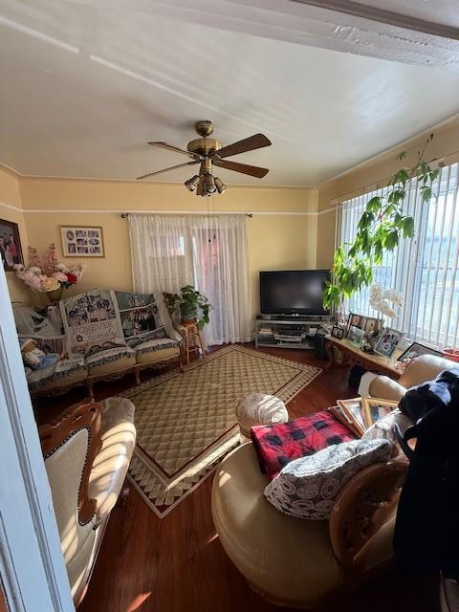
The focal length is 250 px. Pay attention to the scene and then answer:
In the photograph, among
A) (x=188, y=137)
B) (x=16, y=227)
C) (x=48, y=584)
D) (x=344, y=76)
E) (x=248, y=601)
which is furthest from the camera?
(x=16, y=227)

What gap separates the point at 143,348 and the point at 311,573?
8.02ft

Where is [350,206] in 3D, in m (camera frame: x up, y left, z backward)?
(1.31, -1.58, -3.28)

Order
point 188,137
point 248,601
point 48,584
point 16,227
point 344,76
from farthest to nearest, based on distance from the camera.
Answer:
1. point 16,227
2. point 188,137
3. point 344,76
4. point 248,601
5. point 48,584

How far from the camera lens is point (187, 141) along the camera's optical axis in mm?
2232

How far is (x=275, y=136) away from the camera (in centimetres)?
220

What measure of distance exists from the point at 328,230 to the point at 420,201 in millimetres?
1471

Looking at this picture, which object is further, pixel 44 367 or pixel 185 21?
pixel 44 367

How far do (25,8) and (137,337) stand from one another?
2695mm

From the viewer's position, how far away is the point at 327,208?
148 inches

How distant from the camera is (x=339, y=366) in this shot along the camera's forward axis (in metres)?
3.22

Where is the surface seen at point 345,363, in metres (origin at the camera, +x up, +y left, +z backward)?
(-0.74, -1.49, -3.21)

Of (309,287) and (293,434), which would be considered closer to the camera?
(293,434)

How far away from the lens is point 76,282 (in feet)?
10.6

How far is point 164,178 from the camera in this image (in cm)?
324

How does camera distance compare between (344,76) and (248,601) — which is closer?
(248,601)

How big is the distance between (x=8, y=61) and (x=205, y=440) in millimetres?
2610

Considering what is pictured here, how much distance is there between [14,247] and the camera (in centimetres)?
286

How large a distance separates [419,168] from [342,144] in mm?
725

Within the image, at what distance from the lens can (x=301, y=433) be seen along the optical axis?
1438 millimetres

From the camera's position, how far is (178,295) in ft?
11.7

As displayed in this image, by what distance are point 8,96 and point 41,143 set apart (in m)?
0.71

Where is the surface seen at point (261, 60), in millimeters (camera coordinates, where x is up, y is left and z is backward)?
(1315, -172, -1342)
